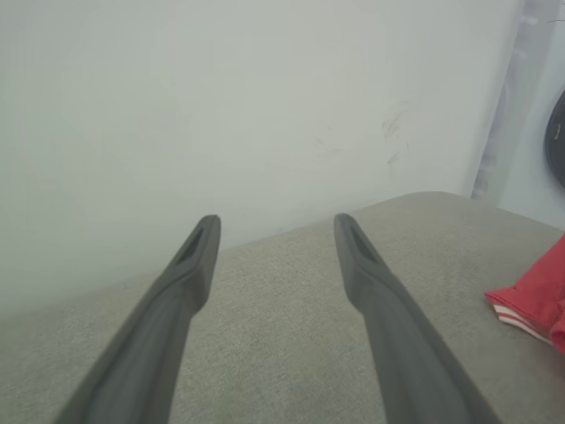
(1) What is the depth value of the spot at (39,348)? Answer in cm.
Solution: The camera is 25.1 cm from the spot at (39,348).
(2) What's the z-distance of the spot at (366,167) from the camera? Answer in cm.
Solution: Depth: 70.5 cm.
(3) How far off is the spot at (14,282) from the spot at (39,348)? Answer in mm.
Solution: approx 232 mm
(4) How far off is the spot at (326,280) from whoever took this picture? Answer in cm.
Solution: 32.1 cm.
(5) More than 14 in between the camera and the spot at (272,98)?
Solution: yes
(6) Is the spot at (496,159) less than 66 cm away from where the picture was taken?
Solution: no
